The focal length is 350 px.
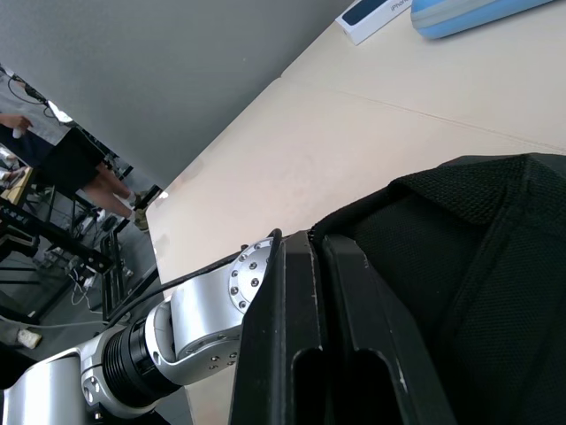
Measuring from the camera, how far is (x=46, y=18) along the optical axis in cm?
56.1

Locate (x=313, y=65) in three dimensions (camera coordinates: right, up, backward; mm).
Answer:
(50, 275, -644)

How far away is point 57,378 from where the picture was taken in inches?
9.80

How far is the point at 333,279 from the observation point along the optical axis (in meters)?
0.073

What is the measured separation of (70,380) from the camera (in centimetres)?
24.9

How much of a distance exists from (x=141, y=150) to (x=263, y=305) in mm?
745

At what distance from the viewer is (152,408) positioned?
10.09 inches

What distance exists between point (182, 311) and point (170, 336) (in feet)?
0.073

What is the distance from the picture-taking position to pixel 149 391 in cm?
23.7

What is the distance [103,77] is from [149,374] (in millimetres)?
595

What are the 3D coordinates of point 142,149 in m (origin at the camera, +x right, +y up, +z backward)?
(-0.305, 0.136, -0.728)

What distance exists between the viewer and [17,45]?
56.5cm

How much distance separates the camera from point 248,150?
1.933 ft

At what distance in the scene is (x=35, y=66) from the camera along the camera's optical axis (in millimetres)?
588

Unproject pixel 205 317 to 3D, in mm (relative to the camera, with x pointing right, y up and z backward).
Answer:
(-51, -65, -217)

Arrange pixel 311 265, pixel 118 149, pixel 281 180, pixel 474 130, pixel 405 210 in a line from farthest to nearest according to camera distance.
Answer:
pixel 118 149
pixel 281 180
pixel 474 130
pixel 405 210
pixel 311 265

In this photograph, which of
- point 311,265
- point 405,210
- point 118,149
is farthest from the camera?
point 118,149

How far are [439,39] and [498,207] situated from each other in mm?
453

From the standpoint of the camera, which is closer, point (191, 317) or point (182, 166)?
point (191, 317)

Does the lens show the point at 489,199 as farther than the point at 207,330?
No

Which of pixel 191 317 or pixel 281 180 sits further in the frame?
pixel 281 180

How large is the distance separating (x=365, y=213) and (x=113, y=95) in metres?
0.687

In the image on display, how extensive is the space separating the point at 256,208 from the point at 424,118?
0.228 metres
